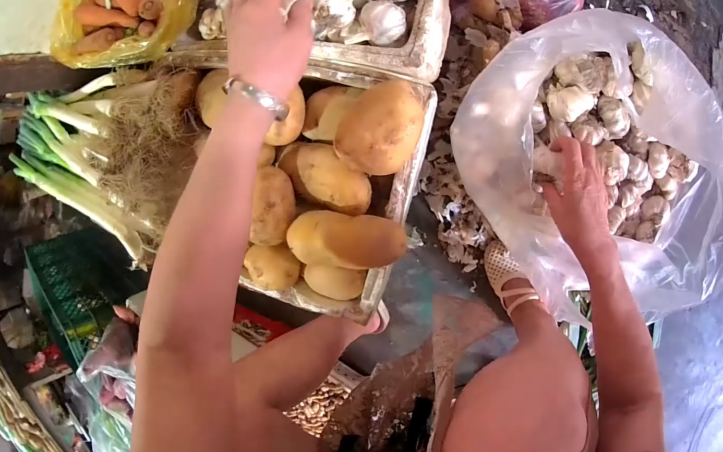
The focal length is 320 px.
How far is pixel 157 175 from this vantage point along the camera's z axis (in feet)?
1.25

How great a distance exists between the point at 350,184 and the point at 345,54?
0.15m

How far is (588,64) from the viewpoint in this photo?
270 mm

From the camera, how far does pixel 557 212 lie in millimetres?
339

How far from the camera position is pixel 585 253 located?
0.985ft

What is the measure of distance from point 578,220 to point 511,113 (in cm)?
15.1

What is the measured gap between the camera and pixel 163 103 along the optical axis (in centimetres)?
33.7

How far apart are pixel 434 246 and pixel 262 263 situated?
0.35m

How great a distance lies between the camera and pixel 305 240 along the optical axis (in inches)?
13.89

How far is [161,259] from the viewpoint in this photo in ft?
0.71

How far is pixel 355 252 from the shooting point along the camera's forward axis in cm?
33.5

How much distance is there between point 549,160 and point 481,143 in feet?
0.31

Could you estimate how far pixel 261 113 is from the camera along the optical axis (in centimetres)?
21.4

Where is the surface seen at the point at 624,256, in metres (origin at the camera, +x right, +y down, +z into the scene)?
(0.370, 0.045, 0.336)

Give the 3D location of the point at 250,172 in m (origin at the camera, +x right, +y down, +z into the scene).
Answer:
(-0.081, -0.039, 0.223)

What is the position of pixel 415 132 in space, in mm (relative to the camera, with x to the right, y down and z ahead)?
(51, -87, 287)

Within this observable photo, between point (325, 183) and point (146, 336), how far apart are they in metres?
0.25
